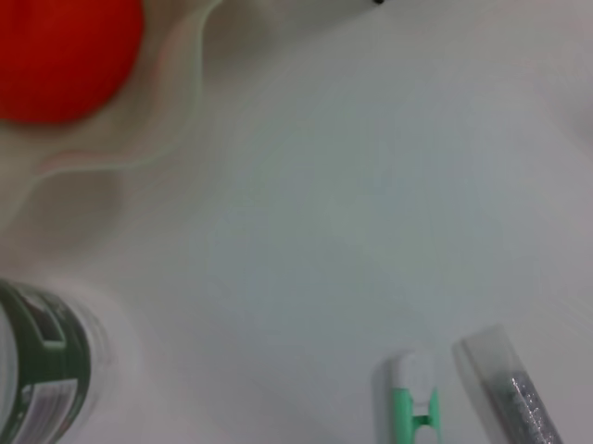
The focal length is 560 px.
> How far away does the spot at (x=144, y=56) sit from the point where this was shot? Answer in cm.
23 centimeters
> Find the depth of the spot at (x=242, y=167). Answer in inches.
9 inches
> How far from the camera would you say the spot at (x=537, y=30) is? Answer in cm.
25 centimeters
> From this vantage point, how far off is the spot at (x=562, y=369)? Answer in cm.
21 centimeters
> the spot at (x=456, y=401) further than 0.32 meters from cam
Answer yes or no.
No
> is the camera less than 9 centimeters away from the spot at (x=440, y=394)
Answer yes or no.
No
